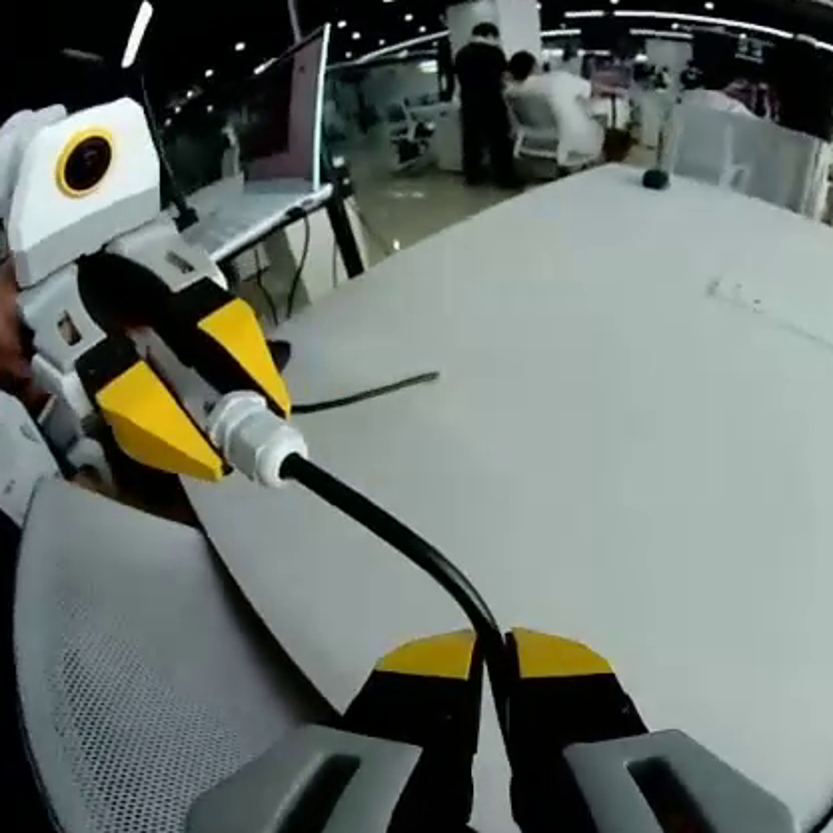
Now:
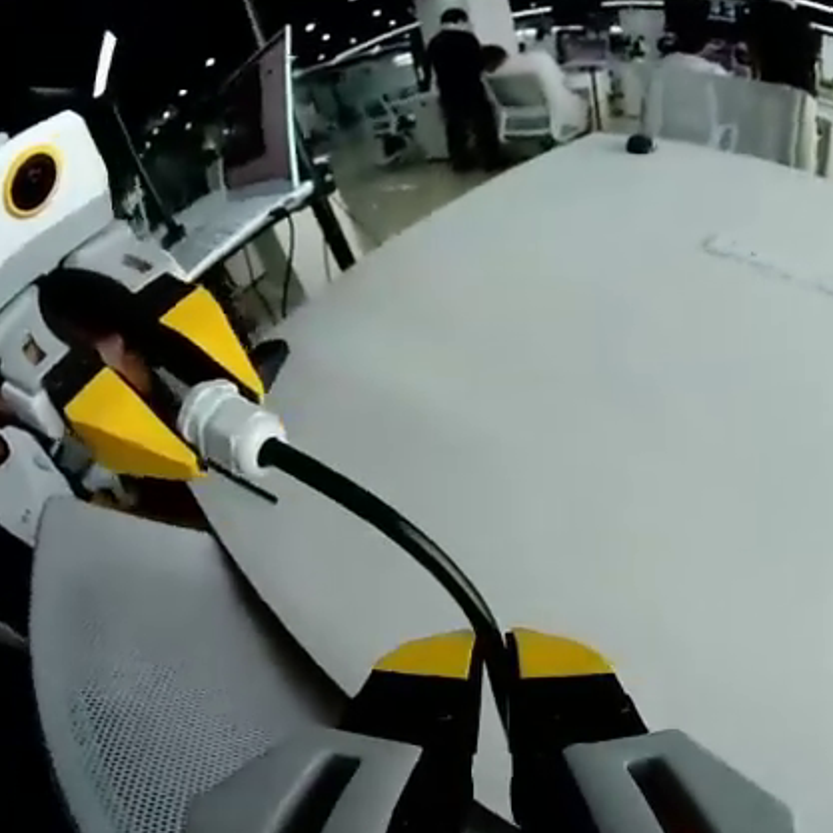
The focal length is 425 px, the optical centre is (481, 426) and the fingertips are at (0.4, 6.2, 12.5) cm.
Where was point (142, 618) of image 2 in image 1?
[129, 612]
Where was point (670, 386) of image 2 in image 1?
[664, 426]
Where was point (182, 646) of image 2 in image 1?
[166, 640]
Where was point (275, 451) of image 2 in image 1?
[295, 464]
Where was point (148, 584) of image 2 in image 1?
[135, 575]
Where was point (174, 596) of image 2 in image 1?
[161, 591]
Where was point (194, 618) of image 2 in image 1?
[178, 614]
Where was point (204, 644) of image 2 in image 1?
[187, 640]
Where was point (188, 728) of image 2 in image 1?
[169, 724]
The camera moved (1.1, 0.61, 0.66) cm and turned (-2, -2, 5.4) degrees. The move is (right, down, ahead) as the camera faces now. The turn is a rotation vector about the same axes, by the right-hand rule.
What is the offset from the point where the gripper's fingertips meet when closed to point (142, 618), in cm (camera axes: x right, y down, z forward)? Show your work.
Same point in image 1: (129, 612)
Lens distortion: too large to triangulate
Depth ≈ 19.3 cm
Right of the camera ≈ -22.6 cm
Down from the camera ≈ 12.8 cm
Offset = (right, down, depth) - fingertips = (-22.6, 12.8, 19.3) - (0.4, 6.2, 12.5) = (-23.0, 6.6, 6.8) cm
Between the fingers? no
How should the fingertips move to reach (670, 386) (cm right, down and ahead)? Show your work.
Same point in image 1: (664, 426)
Lens distortion: too large to triangulate
Depth ≈ 31.4 cm
Right of the camera ≈ 15.1 cm
Down from the camera ≈ -3.2 cm
Offset = (right, down, depth) - fingertips = (15.1, -3.2, 31.4) - (0.4, 6.2, 12.5) = (14.7, -9.4, 18.9) cm
Between the fingers? no
